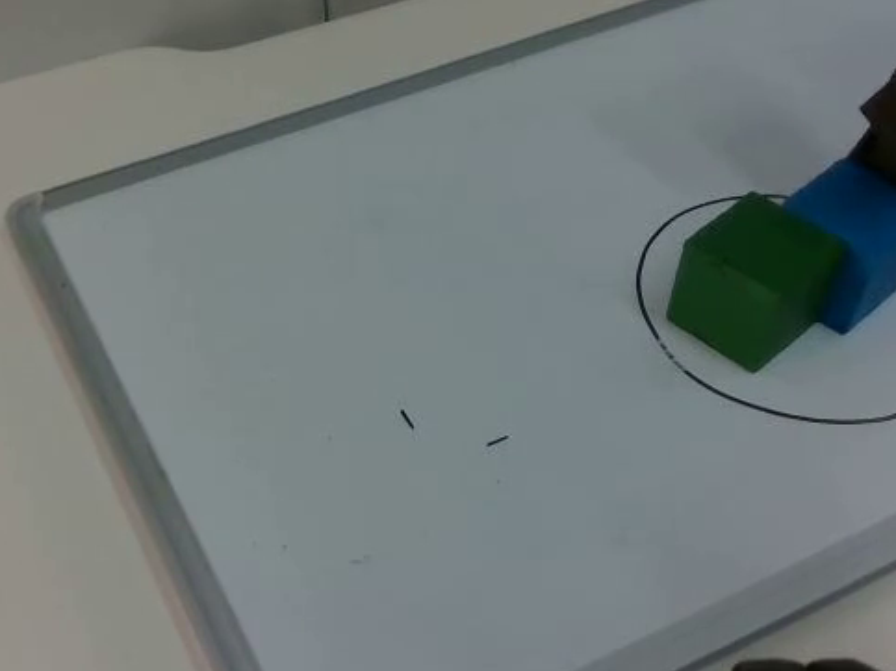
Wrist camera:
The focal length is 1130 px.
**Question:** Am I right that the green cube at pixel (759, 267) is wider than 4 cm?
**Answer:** Yep.

